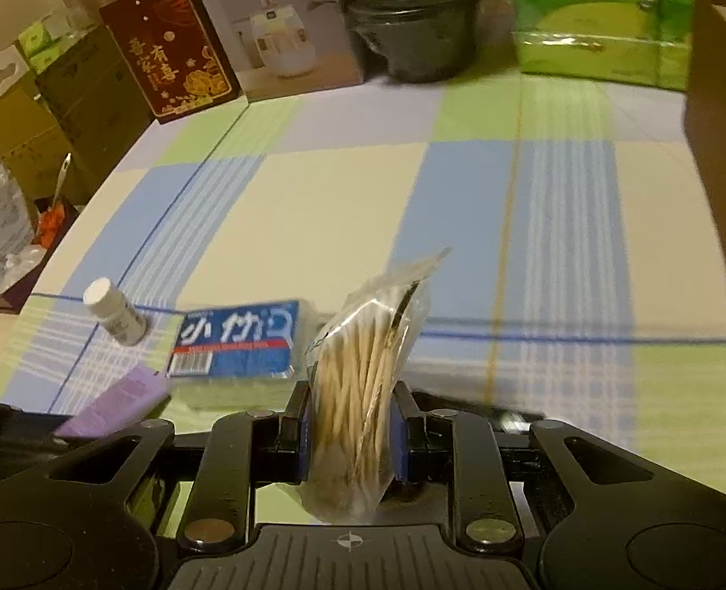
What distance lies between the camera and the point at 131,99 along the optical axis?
1.067 metres

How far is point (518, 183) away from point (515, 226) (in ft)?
0.135

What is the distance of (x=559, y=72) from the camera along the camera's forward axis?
0.367 m

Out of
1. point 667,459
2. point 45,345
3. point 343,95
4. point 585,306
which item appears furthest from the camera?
point 343,95

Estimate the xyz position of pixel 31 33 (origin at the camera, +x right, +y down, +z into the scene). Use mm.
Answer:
(-887, -695, 922)

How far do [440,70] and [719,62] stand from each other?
254 mm

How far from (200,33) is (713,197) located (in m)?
0.471

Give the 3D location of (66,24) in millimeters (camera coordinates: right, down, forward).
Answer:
(-788, -717, 951)

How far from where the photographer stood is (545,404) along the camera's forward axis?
0.211 metres

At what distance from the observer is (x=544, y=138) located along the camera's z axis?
32.6 centimetres

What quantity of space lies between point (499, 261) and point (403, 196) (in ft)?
0.289

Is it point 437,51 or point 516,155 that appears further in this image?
point 437,51

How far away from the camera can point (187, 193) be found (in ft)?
1.301

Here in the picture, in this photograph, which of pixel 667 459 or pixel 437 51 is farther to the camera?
pixel 437 51

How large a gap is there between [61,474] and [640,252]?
0.282m

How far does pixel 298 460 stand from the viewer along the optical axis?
0.094 m

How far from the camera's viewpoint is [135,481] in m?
0.066

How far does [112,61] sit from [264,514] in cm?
119.5

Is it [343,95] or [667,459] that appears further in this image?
[343,95]

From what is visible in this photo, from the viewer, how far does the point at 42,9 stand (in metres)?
1.219

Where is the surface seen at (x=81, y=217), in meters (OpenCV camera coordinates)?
(-0.288, -0.078, 0.430)

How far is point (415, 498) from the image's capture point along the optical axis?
0.599 feet

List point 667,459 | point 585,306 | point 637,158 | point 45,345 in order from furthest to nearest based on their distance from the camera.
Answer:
1. point 45,345
2. point 637,158
3. point 585,306
4. point 667,459
